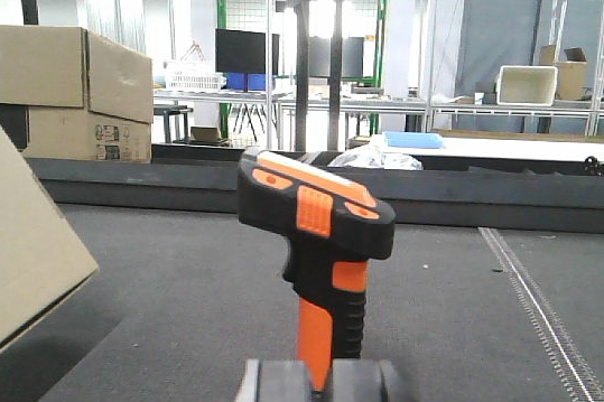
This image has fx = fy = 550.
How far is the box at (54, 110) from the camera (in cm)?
93.1
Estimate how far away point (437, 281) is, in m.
0.671
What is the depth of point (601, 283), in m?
0.673
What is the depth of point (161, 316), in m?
0.562
